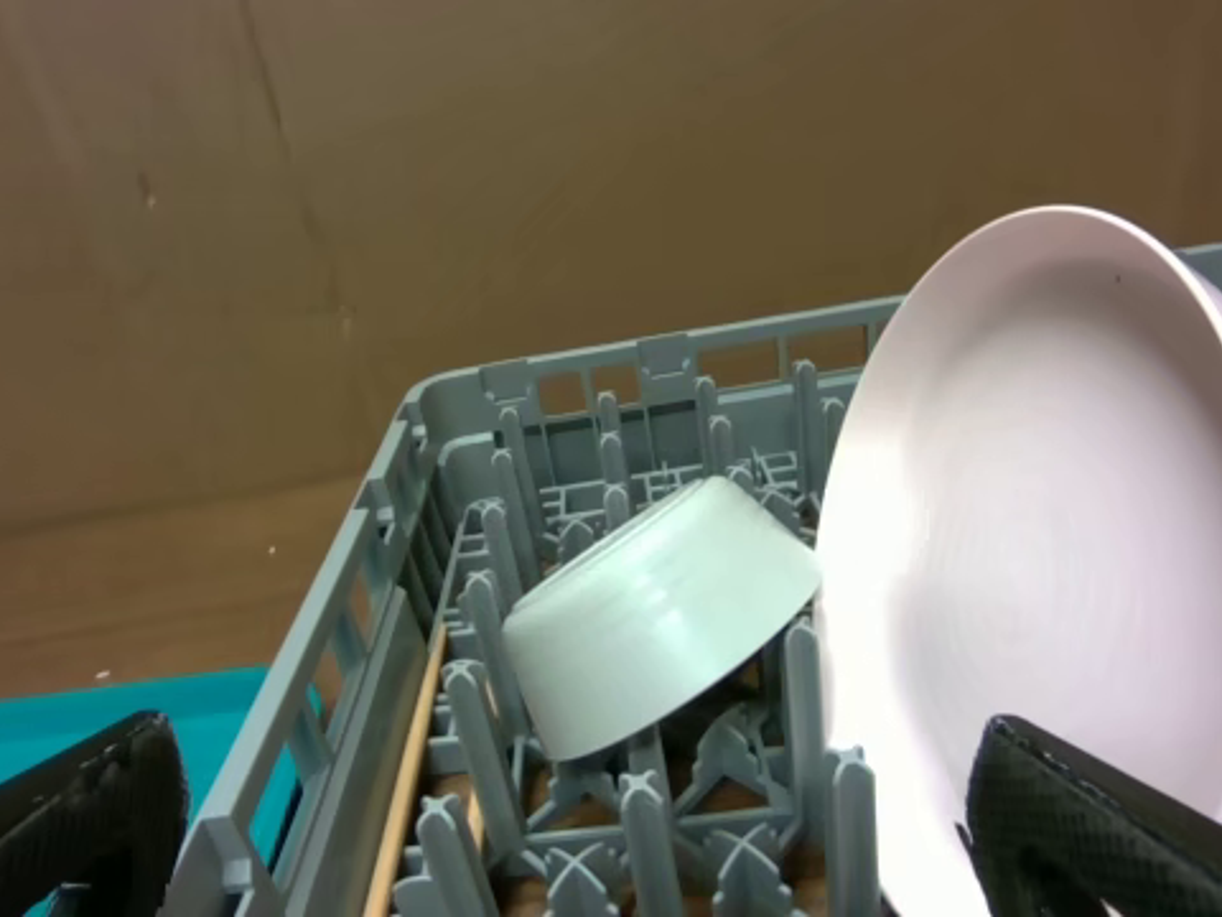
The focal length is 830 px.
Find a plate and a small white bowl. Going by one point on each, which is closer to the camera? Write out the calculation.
Plate: at (1075, 564), depth ≈ 21.0 cm
Small white bowl: at (650, 615), depth ≈ 23.8 cm
Depths: 21.0 < 23.8
Closer: plate
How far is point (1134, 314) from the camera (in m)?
0.19
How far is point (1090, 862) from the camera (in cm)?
7.3
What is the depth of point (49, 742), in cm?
40.0
